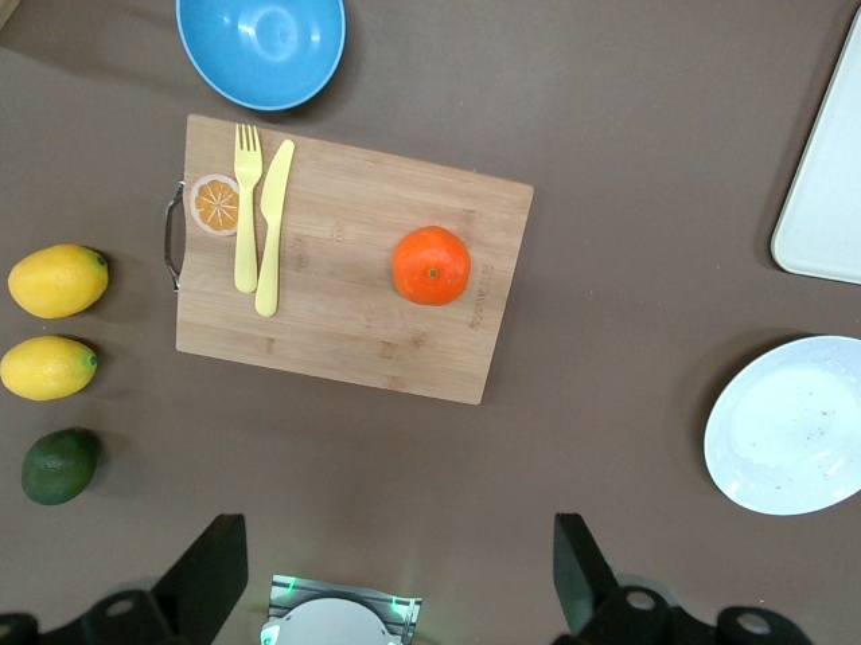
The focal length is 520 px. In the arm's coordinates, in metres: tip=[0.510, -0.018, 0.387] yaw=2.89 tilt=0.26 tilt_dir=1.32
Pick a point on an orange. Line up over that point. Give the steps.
Orange: at (432, 262)
Where the gripper would land: (421, 274)
Error right in the image ≈ 0.010 m
Error up in the image ≈ 0.010 m
Image right, in the arm's axes = (cos(yaw), sin(yaw)) = (cos(2.89), sin(2.89)) = (-0.969, 0.249)
Image up, in the arm's axes = (-sin(yaw), cos(yaw)) = (-0.249, -0.969)
Move = error right × image right + error up × image up = 0.010 × (-0.969, 0.249) + 0.010 × (-0.249, -0.969) = (-0.012, -0.007) m
New position = tip + move = (0.510, -0.018) + (-0.012, -0.007) = (0.498, -0.025) m
Length of the move = √((-0.012)² + (-0.007)²) = 0.014 m
Already lined up (within 0.02 m)? 0.014 < 0.02, so yes
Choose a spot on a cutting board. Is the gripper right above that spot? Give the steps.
Cutting board: at (342, 325)
Where the gripper would land: (421, 274)
Error right in the image ≈ -0.086 m
Error up in the image ≈ -0.068 m
Image right, in the arm's axes = (cos(yaw), sin(yaw)) = (cos(2.89), sin(2.89)) = (-0.969, 0.249)
Image up, in the arm's axes = (-sin(yaw), cos(yaw)) = (-0.249, -0.969)
Move = error right × image right + error up × image up = -0.086 × (-0.969, 0.249) + (-0.068) × (-0.249, -0.969) = (0.100, 0.044) m
New position = tip + move = (0.510, -0.018) + (0.100, 0.044) = (0.610, 0.026) m
Length of the move = √(0.100² + 0.044²) = 0.109 m
Lined up (within 0.02 m)? 0.109 ≥ 0.02, so no
